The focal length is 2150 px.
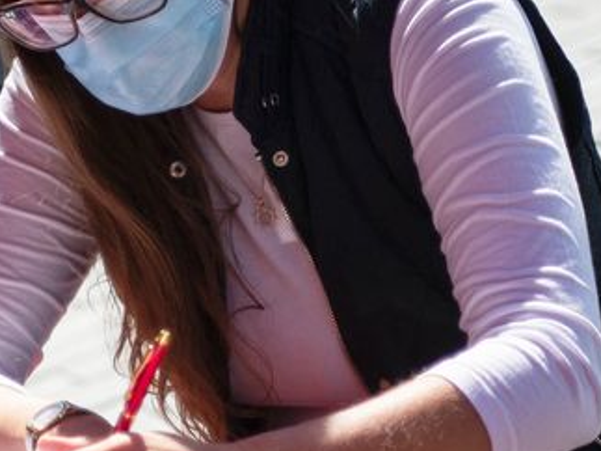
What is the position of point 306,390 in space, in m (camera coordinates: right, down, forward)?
(0.01, 0.18, 2.31)

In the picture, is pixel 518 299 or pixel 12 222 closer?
pixel 518 299

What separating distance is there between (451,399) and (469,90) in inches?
12.5

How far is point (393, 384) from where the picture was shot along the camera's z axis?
7.15 feet

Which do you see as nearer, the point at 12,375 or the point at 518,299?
the point at 518,299

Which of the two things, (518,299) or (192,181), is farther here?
(192,181)

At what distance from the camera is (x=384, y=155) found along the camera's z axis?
215 cm

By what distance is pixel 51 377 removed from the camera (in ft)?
15.1

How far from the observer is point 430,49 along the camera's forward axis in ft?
6.79

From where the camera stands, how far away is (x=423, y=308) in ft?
7.05

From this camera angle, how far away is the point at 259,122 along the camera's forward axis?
7.22 feet

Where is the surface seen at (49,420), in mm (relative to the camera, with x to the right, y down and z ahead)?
(-236, 183, 2011)

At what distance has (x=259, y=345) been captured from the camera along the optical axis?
91.3 inches

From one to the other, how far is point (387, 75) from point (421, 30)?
67 millimetres

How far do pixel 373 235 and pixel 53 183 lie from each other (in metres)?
0.45

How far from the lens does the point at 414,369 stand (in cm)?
217

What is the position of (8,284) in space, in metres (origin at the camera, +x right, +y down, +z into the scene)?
(-0.33, 0.07, 2.42)

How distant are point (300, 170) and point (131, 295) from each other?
275 mm

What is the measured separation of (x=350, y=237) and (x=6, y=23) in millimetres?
415

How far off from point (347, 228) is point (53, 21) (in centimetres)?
37

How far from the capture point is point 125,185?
2.33 metres
